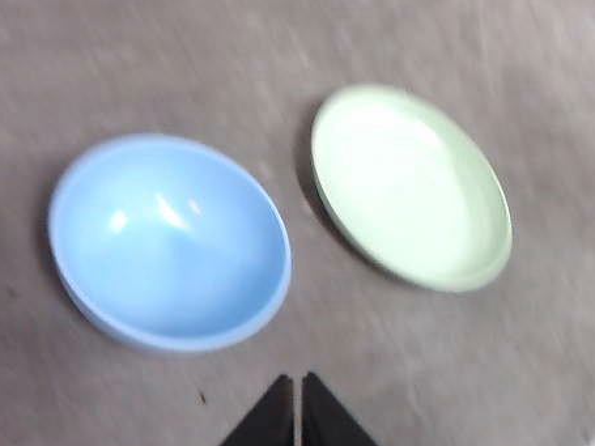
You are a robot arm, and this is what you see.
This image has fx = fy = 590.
How do point 177,156 and point 488,28 compare, which is closer to the camera? -> point 177,156
What distance is there between the blue bowl located at 169,241 and point 484,115 (meters)? Digits only. -> 0.411
Give me the depth of the blue bowl located at 169,241. Answer in meters. Digits only. -> 0.374
If you stretched a string from point 68,365 straight to point 488,28, how long would it be (meters)? Digits only. -> 0.647
What's the depth of point 68,365 in this frame (meters)? Digits only. -> 0.319
Tell me the distance from the camera to point 484,115. Answer in meters. Digits only. -> 0.646
Camera distance of point 476,444 (meters)? Digits only. -> 0.418
Are the camera and point 568,41 separated by more than 1 metre? -> No
